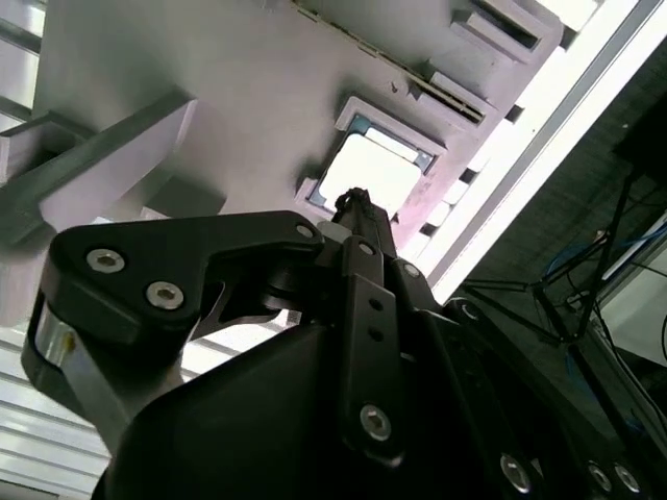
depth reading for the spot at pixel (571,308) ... 1.266 m
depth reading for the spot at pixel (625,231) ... 1.166 m
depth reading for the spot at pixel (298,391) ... 0.073 m
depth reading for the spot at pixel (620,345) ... 1.237 m
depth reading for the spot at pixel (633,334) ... 1.213 m
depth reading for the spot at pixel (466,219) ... 0.250 m
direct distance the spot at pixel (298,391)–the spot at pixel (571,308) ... 1.417 m
